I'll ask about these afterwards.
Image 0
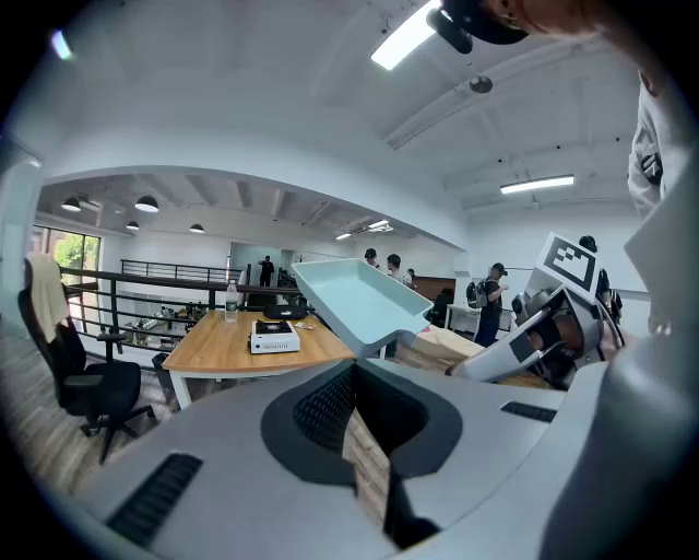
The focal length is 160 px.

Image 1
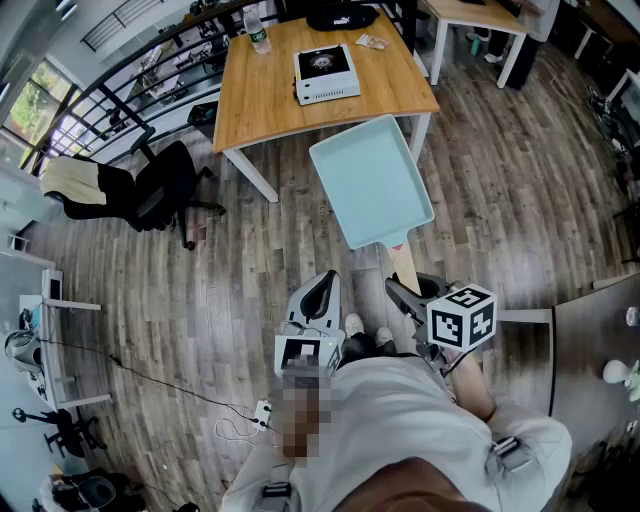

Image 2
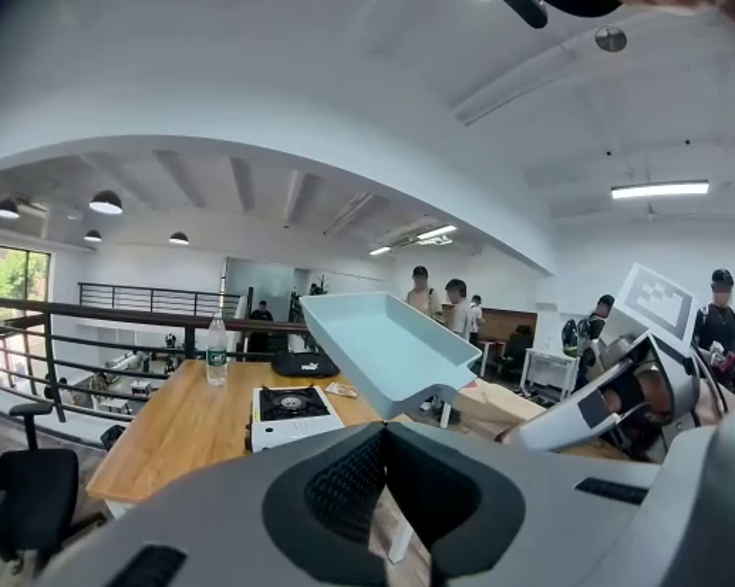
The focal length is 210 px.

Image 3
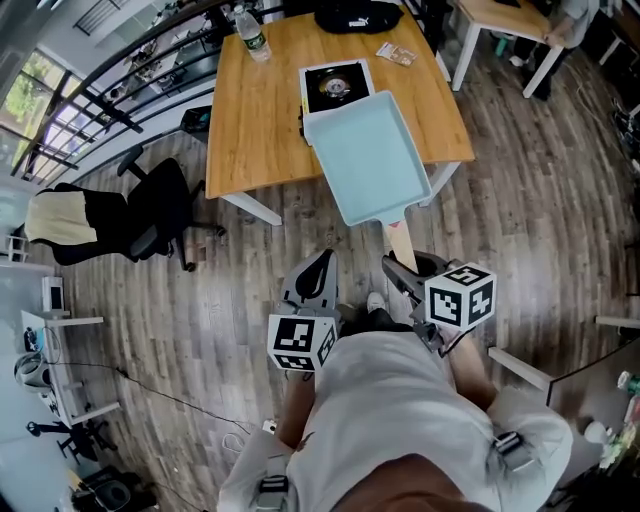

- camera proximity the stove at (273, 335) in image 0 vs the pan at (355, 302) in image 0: The pan.
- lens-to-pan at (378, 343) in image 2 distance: 1.0 feet.
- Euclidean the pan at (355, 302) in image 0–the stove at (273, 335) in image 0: 2.5 feet.
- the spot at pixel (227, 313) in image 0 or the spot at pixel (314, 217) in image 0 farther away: The spot at pixel (314, 217) in image 0.
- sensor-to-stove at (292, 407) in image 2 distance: 2.0 feet.
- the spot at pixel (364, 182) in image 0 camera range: 6.9 feet.
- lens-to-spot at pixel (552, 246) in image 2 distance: 10.0 feet.
